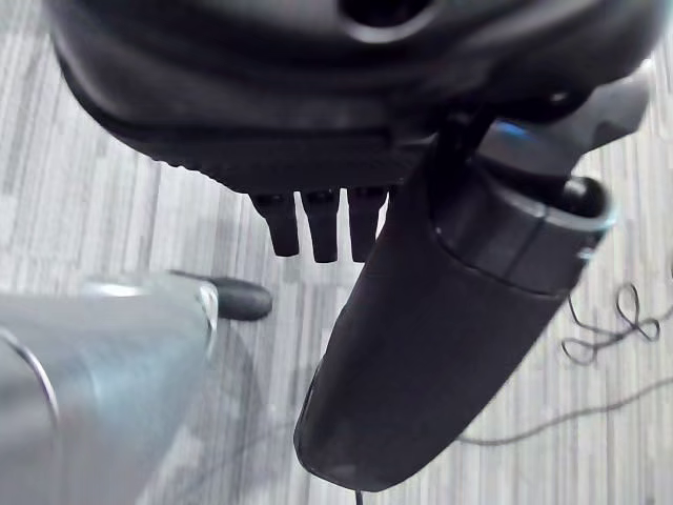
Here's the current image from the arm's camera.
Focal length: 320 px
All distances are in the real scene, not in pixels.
From pixel (494,60) to pixel (536,435) it is ninety-three centimetres.
The estimated depth of pixel (619,228) from the camera is eighty-four centimetres.
From the lens, pixel (536,435) is about seventy-five centimetres away.
From the look of it, pixel (652,180) is eighty-eight centimetres from the camera.
From pixel (652,180) to pixel (105,223) it is one hundred thirty-two centimetres.
Comparing pixel (105,223) and pixel (494,60), the smaller distance from the camera belongs to pixel (494,60).
